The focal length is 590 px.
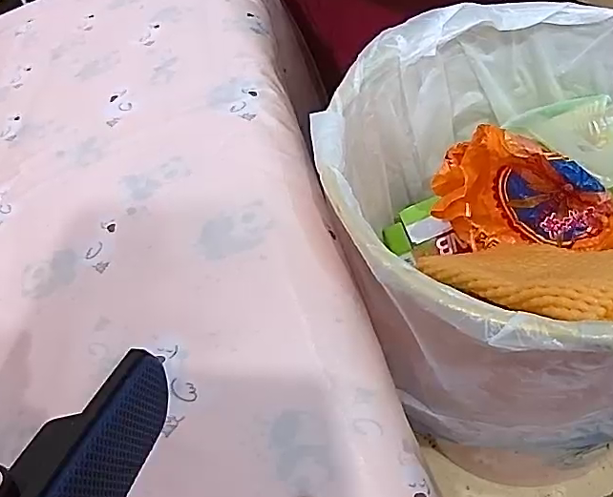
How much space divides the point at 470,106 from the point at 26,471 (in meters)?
0.353

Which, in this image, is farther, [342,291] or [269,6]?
[269,6]

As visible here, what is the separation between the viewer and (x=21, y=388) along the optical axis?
236 mm

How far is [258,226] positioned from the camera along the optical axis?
0.269m

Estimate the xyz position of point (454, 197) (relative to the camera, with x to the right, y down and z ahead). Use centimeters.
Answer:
(8.1, -2.8, 31.7)

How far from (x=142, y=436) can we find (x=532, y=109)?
34.9cm

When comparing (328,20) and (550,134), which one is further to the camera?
(328,20)

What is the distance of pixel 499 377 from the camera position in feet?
0.775

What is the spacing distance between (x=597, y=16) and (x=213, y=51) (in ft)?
0.837

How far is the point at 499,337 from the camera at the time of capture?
0.635 feet

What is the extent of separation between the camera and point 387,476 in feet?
0.615

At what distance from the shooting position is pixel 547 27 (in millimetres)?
331

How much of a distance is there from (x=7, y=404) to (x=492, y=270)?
0.230 metres

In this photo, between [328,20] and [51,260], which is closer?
[51,260]

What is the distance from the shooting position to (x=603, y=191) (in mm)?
292

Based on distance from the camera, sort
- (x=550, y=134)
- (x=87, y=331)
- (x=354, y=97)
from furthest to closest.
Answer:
(x=550, y=134), (x=354, y=97), (x=87, y=331)

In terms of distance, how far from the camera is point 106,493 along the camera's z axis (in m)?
0.091

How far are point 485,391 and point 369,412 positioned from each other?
7.1cm

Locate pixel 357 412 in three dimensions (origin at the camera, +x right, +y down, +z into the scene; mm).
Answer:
(17, 58, 205)

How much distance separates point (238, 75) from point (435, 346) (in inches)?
8.36

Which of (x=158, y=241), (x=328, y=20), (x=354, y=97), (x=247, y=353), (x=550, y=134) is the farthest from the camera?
(x=328, y=20)

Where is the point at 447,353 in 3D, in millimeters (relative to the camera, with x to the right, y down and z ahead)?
(57, 44, 235)

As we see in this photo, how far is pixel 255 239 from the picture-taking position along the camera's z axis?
265 millimetres
